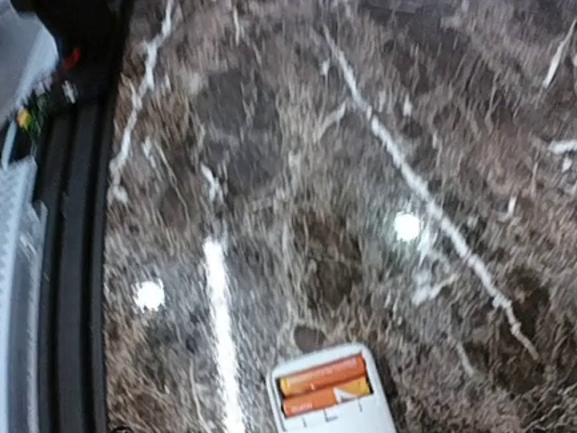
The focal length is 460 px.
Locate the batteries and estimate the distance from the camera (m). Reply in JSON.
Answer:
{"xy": [324, 385], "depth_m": 0.210}

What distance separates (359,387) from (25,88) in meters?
0.430

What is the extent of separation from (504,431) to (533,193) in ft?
0.444

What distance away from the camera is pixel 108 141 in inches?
13.46

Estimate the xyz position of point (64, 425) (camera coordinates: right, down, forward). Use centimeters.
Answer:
(-14.4, 12.9, 24.5)

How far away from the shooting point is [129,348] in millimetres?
258

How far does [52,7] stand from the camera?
34.5 centimetres

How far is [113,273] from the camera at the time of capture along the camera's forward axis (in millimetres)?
285

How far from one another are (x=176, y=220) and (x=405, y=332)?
159 mm

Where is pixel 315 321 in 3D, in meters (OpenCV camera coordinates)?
(0.014, 0.056, 0.239)

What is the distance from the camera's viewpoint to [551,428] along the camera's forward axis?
183 millimetres

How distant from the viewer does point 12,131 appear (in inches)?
15.19

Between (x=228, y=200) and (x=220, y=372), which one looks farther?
(x=228, y=200)

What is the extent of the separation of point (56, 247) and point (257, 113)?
6.94 inches

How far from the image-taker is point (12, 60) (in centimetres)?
45.3

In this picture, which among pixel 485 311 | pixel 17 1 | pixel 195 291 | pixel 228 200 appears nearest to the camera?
pixel 485 311

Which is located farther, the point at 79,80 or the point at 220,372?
the point at 79,80

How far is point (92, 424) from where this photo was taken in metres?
0.241
